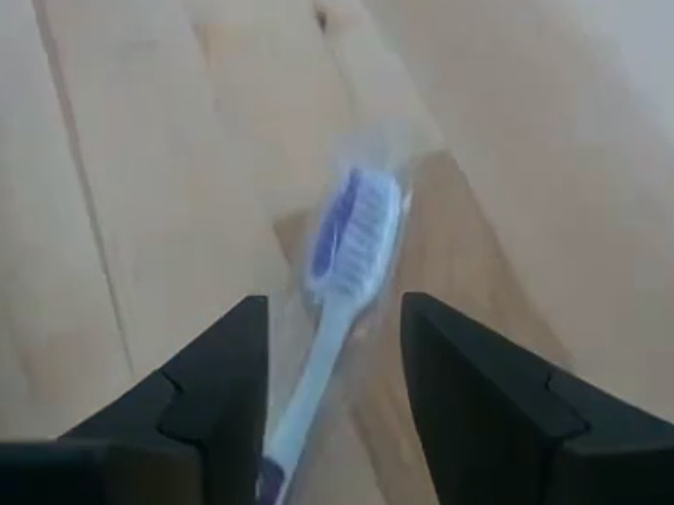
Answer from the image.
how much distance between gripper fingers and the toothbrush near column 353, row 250 1.1 in.
